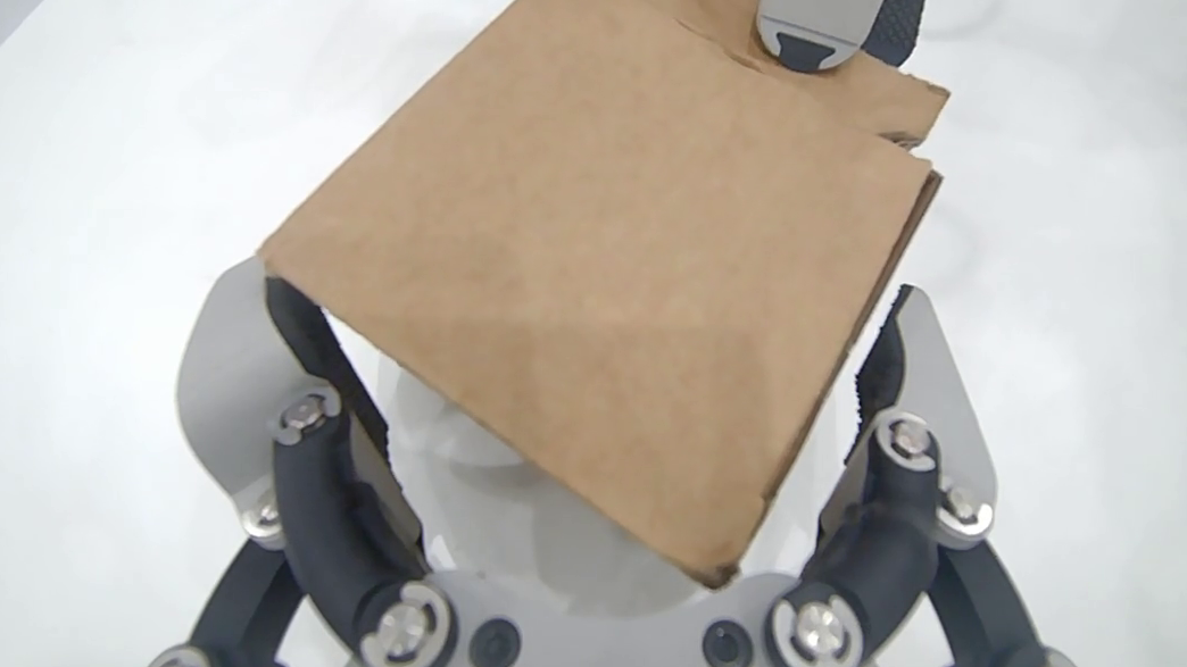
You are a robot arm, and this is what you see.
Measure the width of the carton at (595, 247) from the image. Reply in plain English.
Somewhere near 8.6 cm.
